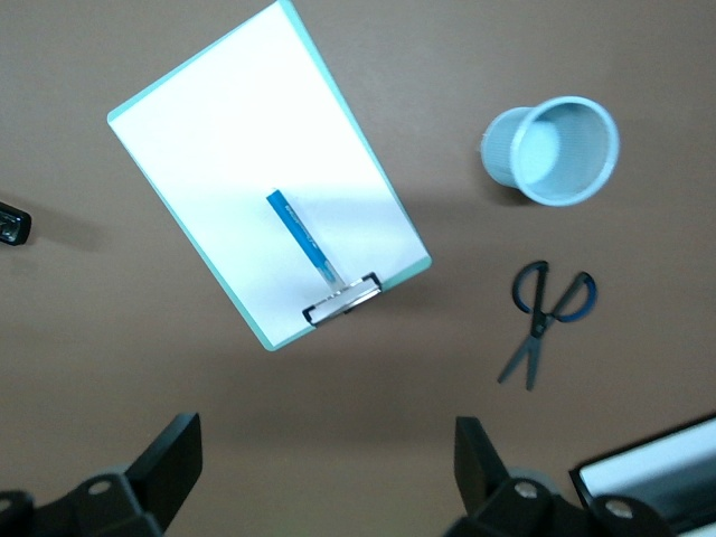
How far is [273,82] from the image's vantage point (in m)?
0.434

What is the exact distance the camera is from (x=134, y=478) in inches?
4.46

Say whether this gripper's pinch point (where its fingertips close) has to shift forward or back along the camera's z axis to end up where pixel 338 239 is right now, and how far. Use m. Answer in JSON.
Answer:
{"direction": "forward", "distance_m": 0.314}

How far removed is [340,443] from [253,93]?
426 millimetres

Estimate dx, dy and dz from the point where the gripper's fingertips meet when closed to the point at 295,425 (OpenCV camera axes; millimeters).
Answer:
(-71, 136, 382)

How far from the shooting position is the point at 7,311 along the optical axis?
501mm

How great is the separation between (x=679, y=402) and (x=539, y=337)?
0.210 m

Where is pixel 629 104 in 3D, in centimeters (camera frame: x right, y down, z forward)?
(27.7, -17.1, 44.3)

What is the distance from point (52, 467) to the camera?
1.839ft

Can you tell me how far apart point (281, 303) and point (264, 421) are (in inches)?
6.34

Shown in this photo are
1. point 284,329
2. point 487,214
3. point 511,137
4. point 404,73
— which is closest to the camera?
point 511,137

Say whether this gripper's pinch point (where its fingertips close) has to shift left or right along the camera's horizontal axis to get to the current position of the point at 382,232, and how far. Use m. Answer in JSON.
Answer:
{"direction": "right", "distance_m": 0.034}

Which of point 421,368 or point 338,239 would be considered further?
point 421,368

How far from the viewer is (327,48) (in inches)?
16.83

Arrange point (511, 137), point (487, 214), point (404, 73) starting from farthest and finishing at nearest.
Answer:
1. point (487, 214)
2. point (404, 73)
3. point (511, 137)

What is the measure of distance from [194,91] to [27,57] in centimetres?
16.6

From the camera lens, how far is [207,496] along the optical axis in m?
0.575

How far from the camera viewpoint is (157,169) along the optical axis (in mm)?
456

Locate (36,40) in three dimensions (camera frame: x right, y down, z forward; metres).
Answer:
(-0.319, -0.226, 0.423)

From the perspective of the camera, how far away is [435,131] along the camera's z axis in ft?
1.474

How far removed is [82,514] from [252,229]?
1.294 feet

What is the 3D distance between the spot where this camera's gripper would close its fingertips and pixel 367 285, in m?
0.327

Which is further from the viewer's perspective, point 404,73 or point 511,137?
point 404,73

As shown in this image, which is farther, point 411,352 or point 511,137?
point 411,352

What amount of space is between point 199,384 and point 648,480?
0.576 m

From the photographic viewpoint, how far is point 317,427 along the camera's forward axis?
1.793ft

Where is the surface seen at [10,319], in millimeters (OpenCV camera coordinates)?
(-412, 58, 504)
